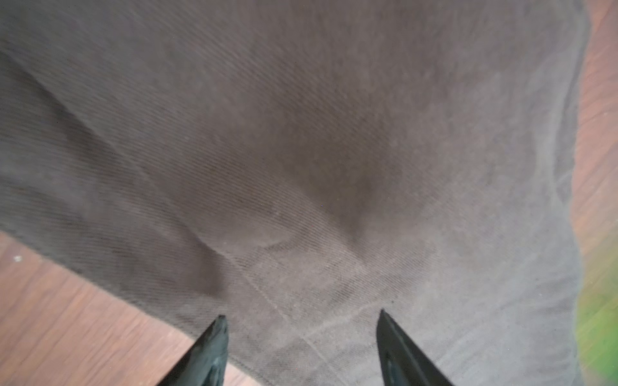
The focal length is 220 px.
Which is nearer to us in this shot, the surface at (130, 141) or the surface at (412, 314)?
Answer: The surface at (130, 141).
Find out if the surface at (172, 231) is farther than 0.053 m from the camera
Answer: Yep.
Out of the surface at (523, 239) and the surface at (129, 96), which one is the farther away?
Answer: The surface at (523, 239).
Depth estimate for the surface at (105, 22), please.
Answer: 0.066 m.
